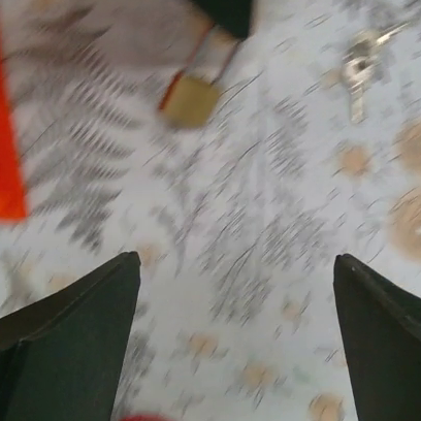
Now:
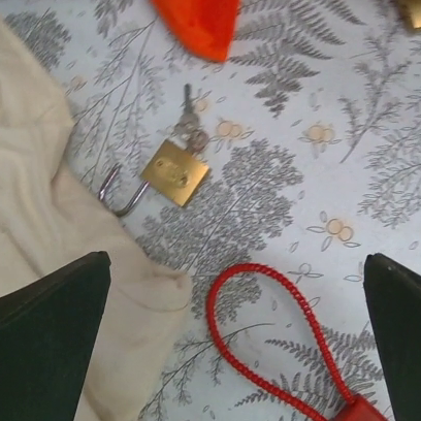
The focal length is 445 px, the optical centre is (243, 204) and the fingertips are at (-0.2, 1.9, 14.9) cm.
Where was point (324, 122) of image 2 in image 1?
[145, 240]
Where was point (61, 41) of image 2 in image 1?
out of view
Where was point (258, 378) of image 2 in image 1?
out of view
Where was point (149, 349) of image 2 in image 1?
out of view
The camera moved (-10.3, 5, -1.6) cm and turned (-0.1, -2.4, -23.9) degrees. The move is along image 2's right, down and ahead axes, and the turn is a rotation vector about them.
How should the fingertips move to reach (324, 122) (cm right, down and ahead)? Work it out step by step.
In image 1: (145, 240)
Lens distortion: small
Corrected for the turn = (145, 240) rotated by (0.1, 2.4, 23.9) degrees = (158, 200)
Parallax in x = 158 - 324 = -166 px
Pixels from centre = 158 - 243 = -85 px
Depth = (focal length * move right - pixels from centre * move ahead) / parallax = (445 * (-10.3) - (-85) * (-1.6)) / (-166) = (-4583.5 - 136) / (-166) = -4719.5 / (-166) = 28.4 cm
Right of the camera = (x - centre x) * depth / focal length = (324 - 243) * 28.4 / 445 = 5.2 cm
Down from the camera = (y - centre y) * depth / focal length = (122 - 204) * 28.4 / 445 = -5.2 cm
From the fingertips = (right, down, depth) - fingertips = (5.2, -5.2, 28.4) - (-0.2, 1.9, 14.9) = (5.4, -7.1, 13.5) cm
Would the fingertips close on that exact spot? no
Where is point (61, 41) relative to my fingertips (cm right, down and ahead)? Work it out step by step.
In image 1: out of view, so can't triangulate
Estimated depth ≈ 32.6 cm
Right of the camera ≈ -13.5 cm
Down from the camera ≈ -12.1 cm
From the fingertips = (right, down, depth) - fingertips = (-13.5, -12.1, 32.6) - (-0.2, 1.9, 14.9) = (-13.3, -14.0, 17.7) cm
Would the fingertips close on that exact spot? no
